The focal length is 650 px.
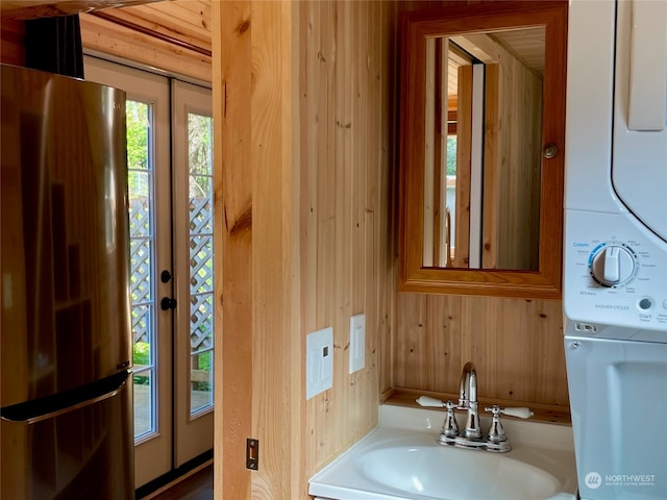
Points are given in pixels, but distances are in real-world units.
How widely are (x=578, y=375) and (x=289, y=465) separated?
60cm

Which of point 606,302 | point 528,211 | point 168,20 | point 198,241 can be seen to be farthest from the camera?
point 198,241

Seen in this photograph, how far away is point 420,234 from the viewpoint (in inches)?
67.7

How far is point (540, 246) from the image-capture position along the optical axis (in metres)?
1.60

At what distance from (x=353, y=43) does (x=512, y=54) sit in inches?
16.0

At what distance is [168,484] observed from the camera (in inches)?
125

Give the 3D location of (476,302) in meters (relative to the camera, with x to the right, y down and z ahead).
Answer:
(0.40, 0.15, 1.82)

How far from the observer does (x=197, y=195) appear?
11.1ft

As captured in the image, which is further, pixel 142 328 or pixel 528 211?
pixel 142 328

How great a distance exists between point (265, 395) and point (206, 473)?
2240mm

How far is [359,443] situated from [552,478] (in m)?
0.48

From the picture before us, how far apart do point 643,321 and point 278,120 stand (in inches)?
30.2

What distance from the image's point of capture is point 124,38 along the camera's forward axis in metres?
2.74

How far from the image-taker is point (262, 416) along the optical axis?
1.36 meters

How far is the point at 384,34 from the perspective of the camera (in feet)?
5.74

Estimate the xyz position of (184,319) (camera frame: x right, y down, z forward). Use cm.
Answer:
(-75, 35, 328)

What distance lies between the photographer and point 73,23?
226cm

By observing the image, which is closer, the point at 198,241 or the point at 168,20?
the point at 168,20

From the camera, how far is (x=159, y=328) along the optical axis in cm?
312

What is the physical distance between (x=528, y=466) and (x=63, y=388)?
130 centimetres

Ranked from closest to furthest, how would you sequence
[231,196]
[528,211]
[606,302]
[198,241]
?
[606,302], [231,196], [528,211], [198,241]

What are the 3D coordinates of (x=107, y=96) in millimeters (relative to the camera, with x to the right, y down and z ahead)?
(-713, -486, 2057)

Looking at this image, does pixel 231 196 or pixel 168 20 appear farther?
pixel 168 20
